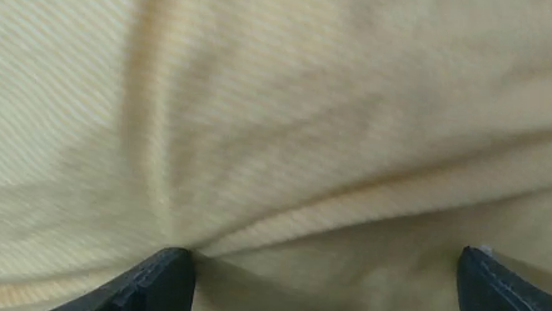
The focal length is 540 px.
Range to the surface at <163, 20> in centimetres? Roughly is fine. Write numbers in words. Thirteen centimetres
Range to the surface at <312, 230> in centimetres? Roughly is fine. Write numbers in words. Thirteen centimetres
Range to the surface at <533, 153> in centimetres? Roughly is fine. Write numbers in words. Thirteen centimetres
Range to the surface at <510, 48> in centimetres? Roughly is fine. Write numbers in words. Twelve centimetres
Range to the surface at <496, 109> in centimetres? Roughly is fine. Write numbers in words. Twelve centimetres
Range to the surface at <354, 134> in centimetres? Roughly is fine. Write numbers in words. Twelve centimetres
Tell me the distance between the camera and the surface at <406, 210>. In centimetres, please. Roughly is fine. Write numbers in words. Thirteen centimetres
how far is the surface at <406, 210> from the surface at <510, 48> in real life
In centimetres, please. Roughly is fine. Write numbers in words. Four centimetres
